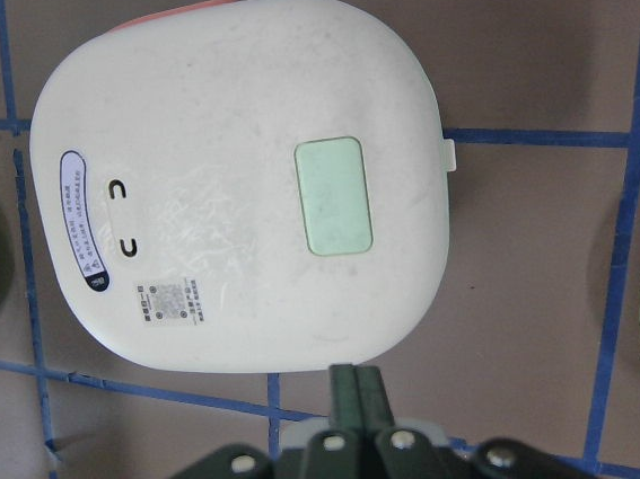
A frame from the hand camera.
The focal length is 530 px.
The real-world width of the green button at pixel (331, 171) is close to 2.5 cm.
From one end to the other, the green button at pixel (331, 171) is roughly 4.5 cm.
